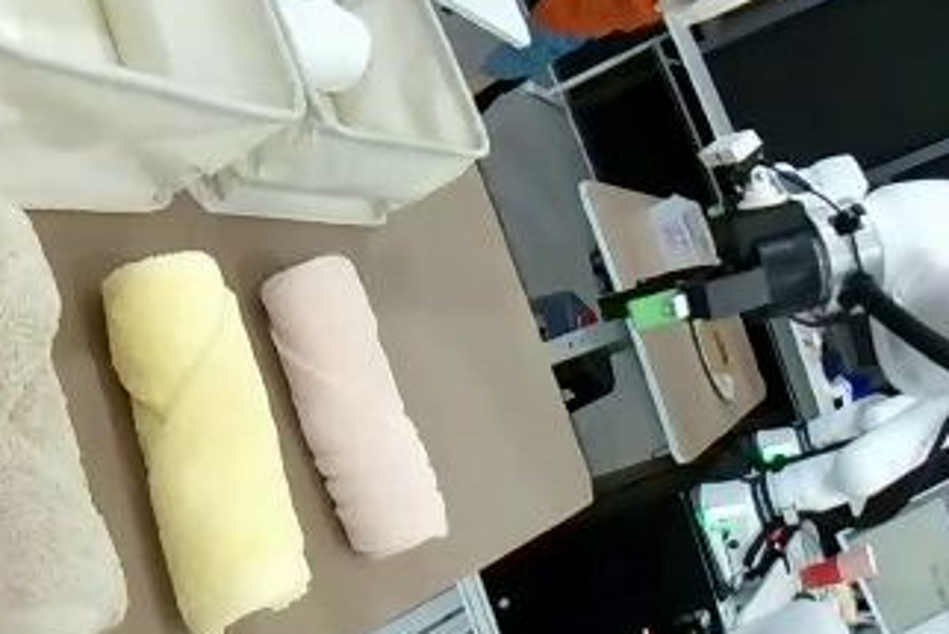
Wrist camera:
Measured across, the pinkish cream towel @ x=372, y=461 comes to 7.1 centimeters.
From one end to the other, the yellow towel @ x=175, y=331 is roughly 20.4 centimeters.
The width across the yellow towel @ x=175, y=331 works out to 7.4 centimeters.
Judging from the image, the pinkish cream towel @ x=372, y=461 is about 21.2 centimeters long.
